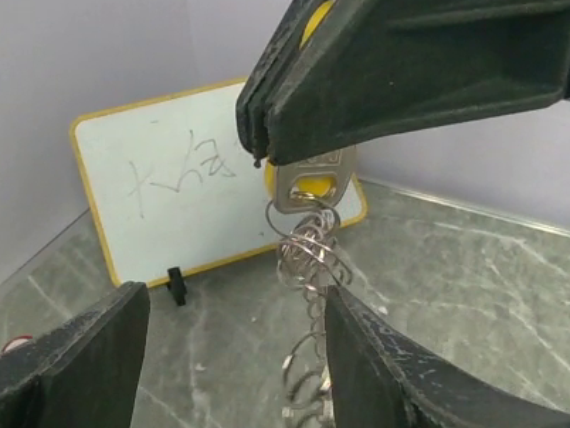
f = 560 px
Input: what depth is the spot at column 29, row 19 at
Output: 57.5 cm
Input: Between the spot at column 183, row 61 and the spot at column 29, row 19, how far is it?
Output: 27.0 cm
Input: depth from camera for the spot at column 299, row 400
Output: 49.7 cm
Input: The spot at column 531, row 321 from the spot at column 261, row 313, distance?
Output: 26.9 cm
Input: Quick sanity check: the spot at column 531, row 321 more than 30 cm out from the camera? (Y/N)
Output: Y
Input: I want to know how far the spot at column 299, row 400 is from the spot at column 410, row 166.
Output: 38.9 cm
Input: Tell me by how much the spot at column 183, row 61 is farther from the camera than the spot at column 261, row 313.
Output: 24.0 cm
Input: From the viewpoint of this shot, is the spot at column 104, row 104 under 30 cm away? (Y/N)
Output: N
